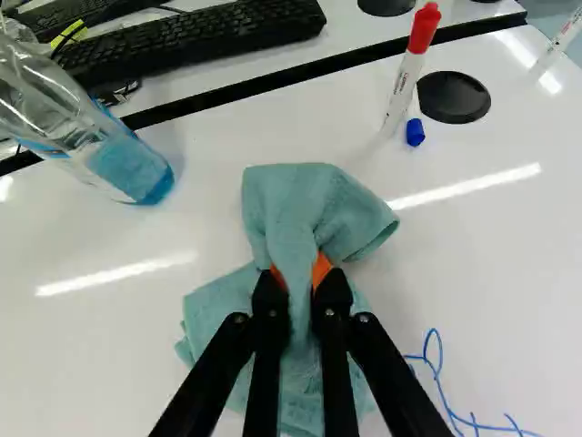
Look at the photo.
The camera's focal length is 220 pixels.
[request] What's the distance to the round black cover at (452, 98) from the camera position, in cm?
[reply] 26.0
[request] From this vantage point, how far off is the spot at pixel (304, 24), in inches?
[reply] 12.0
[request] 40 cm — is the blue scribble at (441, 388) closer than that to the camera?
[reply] yes
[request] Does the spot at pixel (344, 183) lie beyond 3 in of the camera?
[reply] yes
